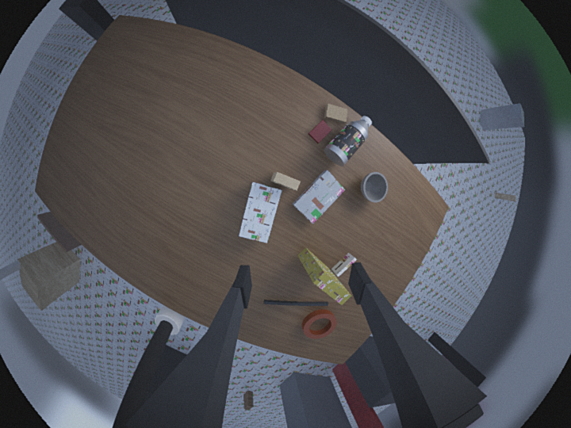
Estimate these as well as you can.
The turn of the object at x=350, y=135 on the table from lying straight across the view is 48 deg.
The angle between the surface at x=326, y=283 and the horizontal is 0 deg.
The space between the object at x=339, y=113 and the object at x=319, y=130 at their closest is 0.4 inches.
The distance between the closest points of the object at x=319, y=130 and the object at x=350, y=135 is 0.8 inches.
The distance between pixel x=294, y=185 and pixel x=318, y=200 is 4.0 inches.
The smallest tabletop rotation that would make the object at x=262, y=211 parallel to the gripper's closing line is 73 deg.
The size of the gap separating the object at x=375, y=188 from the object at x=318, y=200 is 1.8 inches.
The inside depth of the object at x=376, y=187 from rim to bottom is 1.6 inches.
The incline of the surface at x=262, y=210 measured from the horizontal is 0 deg.
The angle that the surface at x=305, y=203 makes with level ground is 0 deg.
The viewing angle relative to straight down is 13 deg.
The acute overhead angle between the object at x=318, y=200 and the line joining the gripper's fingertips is 45 deg.
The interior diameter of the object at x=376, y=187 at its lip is 2.8 inches.
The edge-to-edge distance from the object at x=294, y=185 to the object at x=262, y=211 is 0.4 inches.
